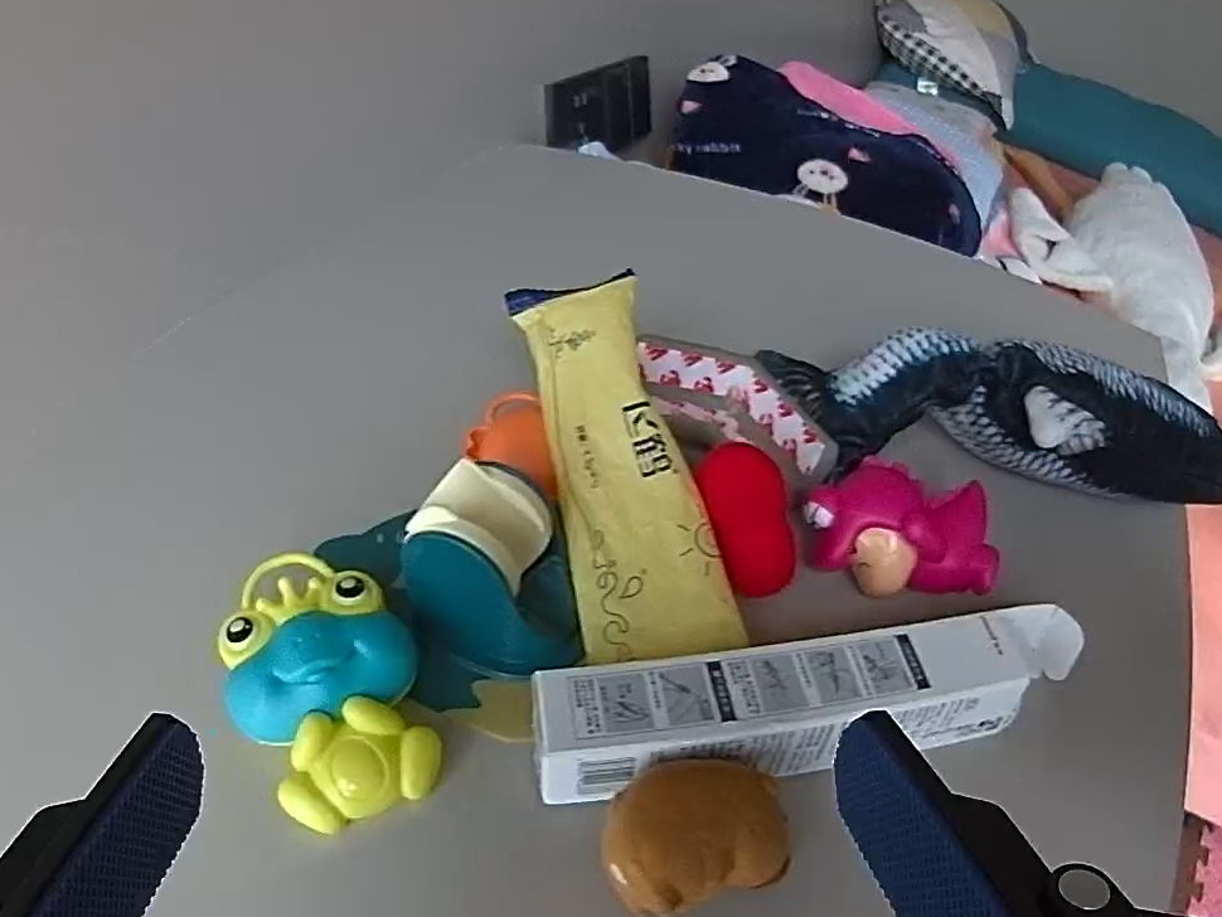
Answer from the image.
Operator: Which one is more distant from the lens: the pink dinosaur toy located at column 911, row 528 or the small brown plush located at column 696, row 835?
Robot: The pink dinosaur toy
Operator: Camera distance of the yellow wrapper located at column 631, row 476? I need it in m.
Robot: 0.234 metres
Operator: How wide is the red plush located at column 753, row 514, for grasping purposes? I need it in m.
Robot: 0.025 metres
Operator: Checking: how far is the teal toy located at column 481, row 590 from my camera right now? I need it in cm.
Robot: 21.0 centimetres
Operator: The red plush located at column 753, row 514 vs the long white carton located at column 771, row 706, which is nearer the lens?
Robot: The long white carton
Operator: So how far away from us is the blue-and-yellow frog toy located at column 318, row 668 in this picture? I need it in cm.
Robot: 19.7 centimetres
